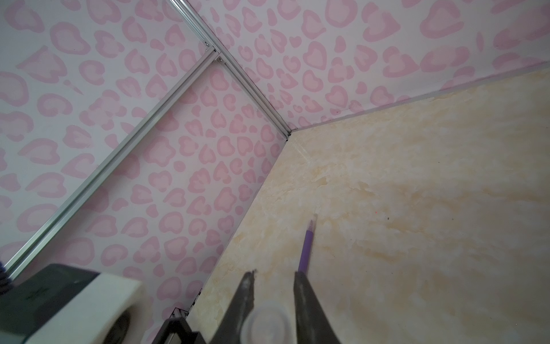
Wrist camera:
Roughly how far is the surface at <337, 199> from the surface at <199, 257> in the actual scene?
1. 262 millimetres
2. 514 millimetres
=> 2.
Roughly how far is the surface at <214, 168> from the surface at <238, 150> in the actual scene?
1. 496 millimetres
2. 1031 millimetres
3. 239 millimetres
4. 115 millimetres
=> 4.
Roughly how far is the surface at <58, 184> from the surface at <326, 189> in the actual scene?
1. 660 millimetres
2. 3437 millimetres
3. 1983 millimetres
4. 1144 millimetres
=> 1.
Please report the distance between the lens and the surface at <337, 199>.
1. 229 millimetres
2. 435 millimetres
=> 2.
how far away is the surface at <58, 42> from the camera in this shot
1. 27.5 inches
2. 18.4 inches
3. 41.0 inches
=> 2.
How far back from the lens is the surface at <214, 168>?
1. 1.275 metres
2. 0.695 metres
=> 2.
